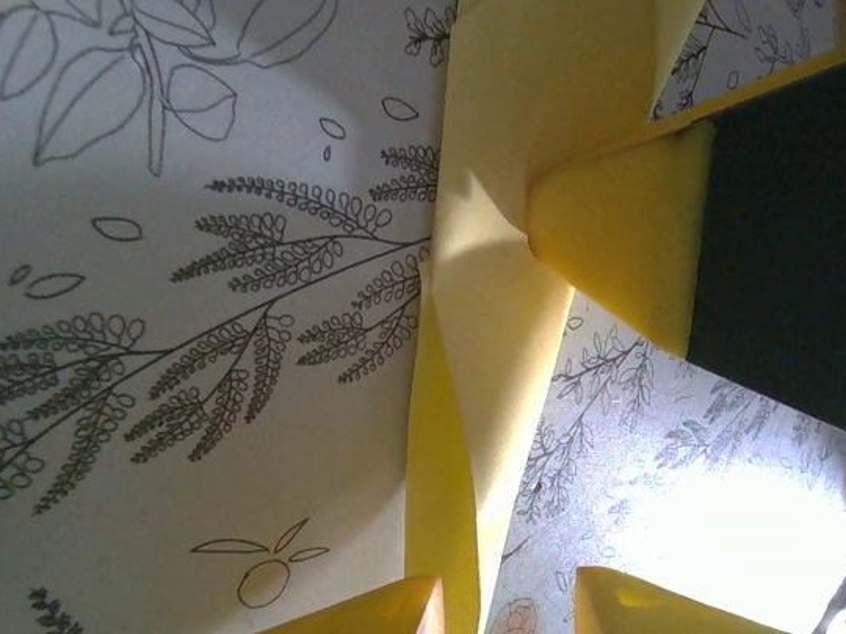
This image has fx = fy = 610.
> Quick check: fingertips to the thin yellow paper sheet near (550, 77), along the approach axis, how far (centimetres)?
~6.2 cm.
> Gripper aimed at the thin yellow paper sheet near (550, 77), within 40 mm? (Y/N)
N.
